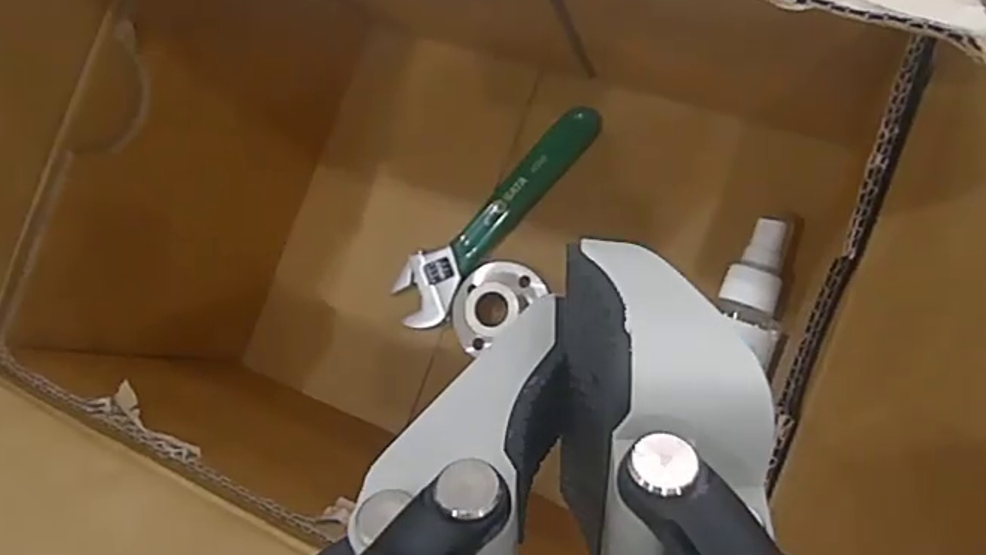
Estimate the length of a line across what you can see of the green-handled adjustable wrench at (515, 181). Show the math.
True span ~ 13.3 cm
Edges: (420, 297), (577, 108)
Span in the image = sqrt((577 - 420)**2 + (297 - 108)**2) = 246 px
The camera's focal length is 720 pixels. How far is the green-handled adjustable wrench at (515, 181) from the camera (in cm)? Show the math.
Distance = focal length * true span / span in the image = 720 * 13.3 / 246 = 38.9 cm
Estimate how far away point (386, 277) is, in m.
0.415
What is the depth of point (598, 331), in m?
0.112
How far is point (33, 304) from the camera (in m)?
0.290
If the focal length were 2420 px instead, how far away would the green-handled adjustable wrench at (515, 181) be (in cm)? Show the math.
Distance = focal length * true span / span in the image = 2420 * 13.3 / 246 = 130.8 cm
